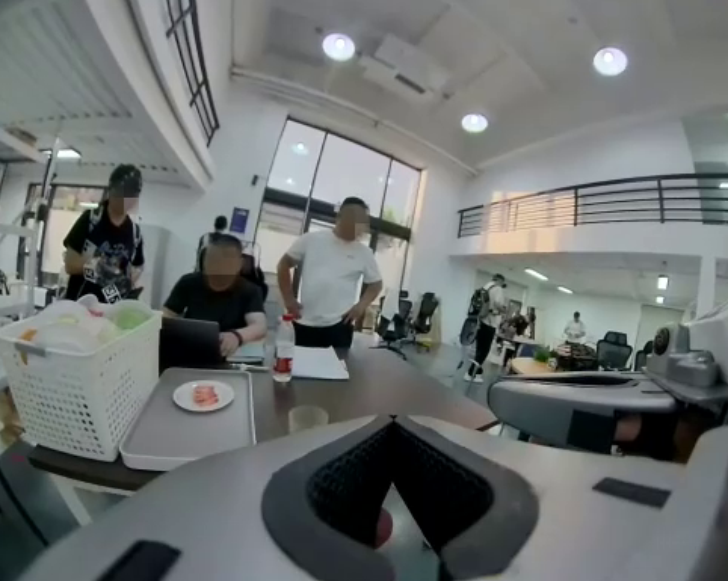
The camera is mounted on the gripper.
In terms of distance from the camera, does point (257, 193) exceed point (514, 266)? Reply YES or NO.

NO

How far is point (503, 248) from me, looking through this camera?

I'd estimate 4.23 m.

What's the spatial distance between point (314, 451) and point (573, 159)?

Around 5.59 m, point to point.

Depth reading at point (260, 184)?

That's 3.87 m.

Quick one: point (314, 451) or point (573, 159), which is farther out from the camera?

It's point (573, 159).

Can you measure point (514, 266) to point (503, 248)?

~0.87 m

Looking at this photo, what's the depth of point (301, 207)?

About 4.43 m.

